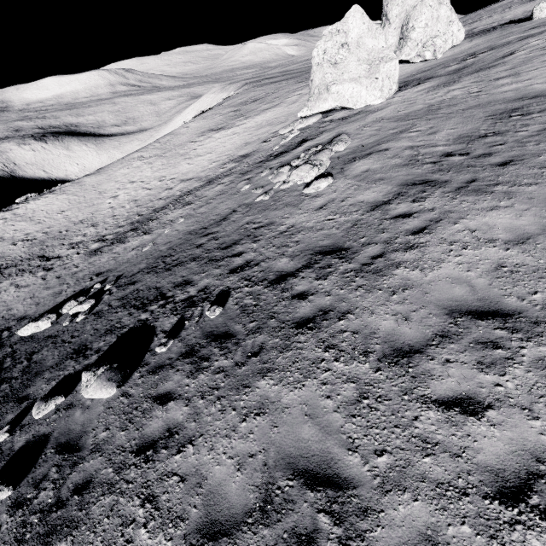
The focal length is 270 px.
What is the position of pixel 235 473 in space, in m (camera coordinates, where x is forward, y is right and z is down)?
(4.48, -0.62, 3.30)

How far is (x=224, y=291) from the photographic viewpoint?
9094 mm

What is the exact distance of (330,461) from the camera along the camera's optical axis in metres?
4.16

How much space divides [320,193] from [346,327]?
7.33 meters

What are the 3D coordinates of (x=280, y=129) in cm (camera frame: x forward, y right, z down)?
(2575, 68, -1356)

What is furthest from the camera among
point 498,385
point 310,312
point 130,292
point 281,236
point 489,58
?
point 489,58

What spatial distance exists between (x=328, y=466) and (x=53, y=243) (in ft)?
109

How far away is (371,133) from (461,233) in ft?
34.7

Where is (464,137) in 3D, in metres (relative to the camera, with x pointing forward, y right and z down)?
(11.00, 7.72, -5.45)

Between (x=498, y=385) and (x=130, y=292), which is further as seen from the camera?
(x=130, y=292)

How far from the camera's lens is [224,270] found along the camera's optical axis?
401 inches

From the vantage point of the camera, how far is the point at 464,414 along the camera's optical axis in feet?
13.3

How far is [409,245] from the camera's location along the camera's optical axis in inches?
287

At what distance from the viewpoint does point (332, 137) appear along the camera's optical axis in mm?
17312

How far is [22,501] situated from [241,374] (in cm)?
504

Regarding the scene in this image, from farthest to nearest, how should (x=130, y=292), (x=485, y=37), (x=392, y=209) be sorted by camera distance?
(x=485, y=37) > (x=130, y=292) > (x=392, y=209)

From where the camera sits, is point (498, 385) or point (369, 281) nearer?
point (498, 385)

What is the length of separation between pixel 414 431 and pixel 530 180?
7878mm

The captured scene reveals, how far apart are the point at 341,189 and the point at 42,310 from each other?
17383mm

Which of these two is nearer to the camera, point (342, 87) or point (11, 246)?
point (342, 87)

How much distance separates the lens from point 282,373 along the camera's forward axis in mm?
5637

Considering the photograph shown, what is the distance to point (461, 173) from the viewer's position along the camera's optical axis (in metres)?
8.99

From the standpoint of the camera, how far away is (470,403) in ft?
13.5
